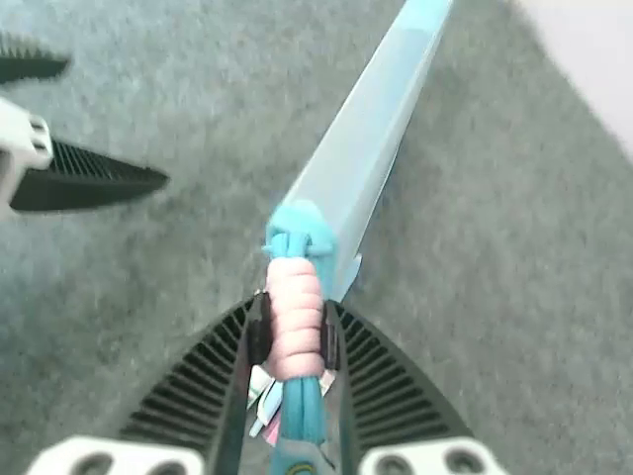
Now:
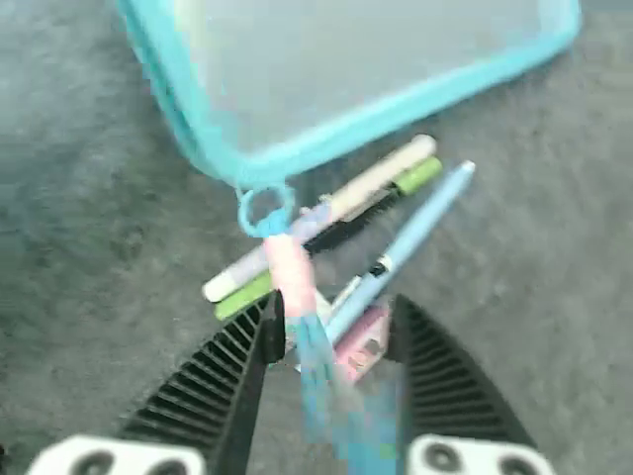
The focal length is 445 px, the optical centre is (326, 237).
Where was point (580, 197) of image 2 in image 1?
[443, 268]
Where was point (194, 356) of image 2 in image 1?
on the gripper
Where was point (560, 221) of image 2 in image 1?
[433, 287]
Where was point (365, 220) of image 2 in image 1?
hidden
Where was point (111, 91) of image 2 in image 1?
[94, 239]
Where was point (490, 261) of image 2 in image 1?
[388, 323]
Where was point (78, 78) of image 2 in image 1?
[70, 234]
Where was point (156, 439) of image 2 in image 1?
on the gripper
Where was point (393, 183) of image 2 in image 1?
hidden
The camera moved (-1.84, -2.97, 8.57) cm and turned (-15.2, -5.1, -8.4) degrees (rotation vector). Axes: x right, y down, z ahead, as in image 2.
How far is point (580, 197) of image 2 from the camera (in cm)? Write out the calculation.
Match in image 1: (443, 268)
Lens distortion: small
With the camera's turn undone = (443, 268) rotated by (15.2, 5.1, 8.4) degrees = (491, 169)
Shift in x = 491 − 580 = -89 px
Pixels from centre = 491 − 326 = 165 px
Depth = (focal length × move right − pixels from centre × move ahead) ÷ shift = (445 × (-1.84) − 165 × 8.57) ÷ (-89) = (-818.8 − 1414.05) ÷ (-89) = -2232.85 ÷ (-89) = 25.1 cm
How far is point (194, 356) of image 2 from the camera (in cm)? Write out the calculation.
Match in image 1: it moves with the camera, so can't triangulate
Estimated depth ≈ 10.1 cm
